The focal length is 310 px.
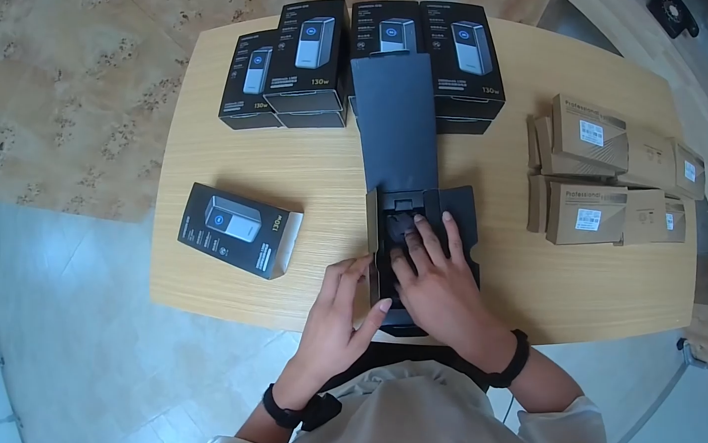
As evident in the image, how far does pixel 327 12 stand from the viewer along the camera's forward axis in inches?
14.97

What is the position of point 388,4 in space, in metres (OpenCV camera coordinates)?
(0.052, -0.324, 0.372)

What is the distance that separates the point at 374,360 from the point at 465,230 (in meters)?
0.270

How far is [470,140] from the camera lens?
1.561 ft

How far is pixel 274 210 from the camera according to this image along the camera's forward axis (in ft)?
1.392

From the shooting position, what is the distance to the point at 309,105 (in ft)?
1.384

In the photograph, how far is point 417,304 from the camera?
0.341m

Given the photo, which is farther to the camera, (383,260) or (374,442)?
(383,260)

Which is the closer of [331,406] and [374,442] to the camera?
[374,442]

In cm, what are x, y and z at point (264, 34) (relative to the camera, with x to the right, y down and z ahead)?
(-16.1, -34.2, 46.6)

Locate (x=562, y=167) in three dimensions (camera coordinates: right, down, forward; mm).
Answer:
(306, -82, 371)

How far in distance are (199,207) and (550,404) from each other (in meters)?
0.578

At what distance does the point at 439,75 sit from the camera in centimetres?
34.7

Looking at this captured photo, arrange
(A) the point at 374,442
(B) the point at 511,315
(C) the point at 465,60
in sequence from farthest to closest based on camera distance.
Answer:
(B) the point at 511,315
(C) the point at 465,60
(A) the point at 374,442

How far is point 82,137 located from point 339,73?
98.5 centimetres

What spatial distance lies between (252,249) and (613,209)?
1.776 feet

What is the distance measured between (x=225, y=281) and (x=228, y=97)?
12.35 inches

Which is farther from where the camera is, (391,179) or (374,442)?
(391,179)

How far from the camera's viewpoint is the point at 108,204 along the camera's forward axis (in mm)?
1051

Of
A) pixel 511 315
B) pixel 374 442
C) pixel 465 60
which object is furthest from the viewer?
pixel 511 315

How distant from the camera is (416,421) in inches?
12.32

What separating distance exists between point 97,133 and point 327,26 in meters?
0.949

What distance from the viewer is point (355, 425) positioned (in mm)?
331
